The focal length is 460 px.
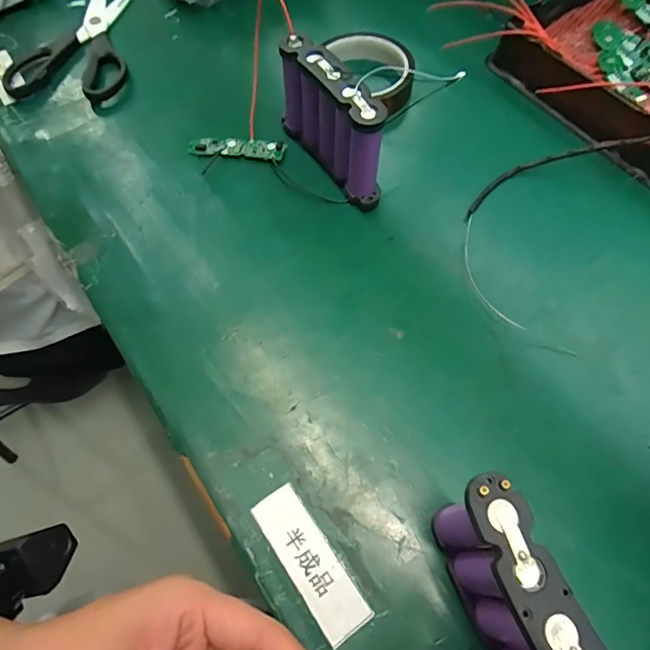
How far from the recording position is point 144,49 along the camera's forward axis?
0.459 meters

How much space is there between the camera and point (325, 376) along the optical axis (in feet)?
0.982

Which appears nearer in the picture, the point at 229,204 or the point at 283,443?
the point at 283,443

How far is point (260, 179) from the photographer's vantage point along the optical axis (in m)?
0.378

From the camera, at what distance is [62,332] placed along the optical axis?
0.742 meters

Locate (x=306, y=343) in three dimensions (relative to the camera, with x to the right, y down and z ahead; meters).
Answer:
(-0.012, 0.012, 0.312)

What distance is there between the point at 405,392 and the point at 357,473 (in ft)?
0.198

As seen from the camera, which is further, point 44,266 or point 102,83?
point 44,266

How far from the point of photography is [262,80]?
0.445 metres

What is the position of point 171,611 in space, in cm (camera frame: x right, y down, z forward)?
(-6.9, 12.8, 20.4)

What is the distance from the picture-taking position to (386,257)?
34.2 centimetres

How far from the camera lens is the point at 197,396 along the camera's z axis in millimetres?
293

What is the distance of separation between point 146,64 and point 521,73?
0.358 meters

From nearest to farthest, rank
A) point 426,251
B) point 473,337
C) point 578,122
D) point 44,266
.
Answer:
point 473,337, point 426,251, point 578,122, point 44,266

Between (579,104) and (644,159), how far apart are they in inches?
2.69

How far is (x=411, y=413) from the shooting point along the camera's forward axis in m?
0.287

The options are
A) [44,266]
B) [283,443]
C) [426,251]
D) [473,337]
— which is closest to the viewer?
[283,443]

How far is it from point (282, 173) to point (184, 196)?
0.266 ft

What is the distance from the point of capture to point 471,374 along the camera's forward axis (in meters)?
0.299

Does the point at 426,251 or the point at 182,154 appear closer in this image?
the point at 426,251

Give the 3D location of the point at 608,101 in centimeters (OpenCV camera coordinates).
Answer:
(22.6, -17.8, 36.4)

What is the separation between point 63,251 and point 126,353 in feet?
0.348

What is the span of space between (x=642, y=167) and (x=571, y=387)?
0.203 metres
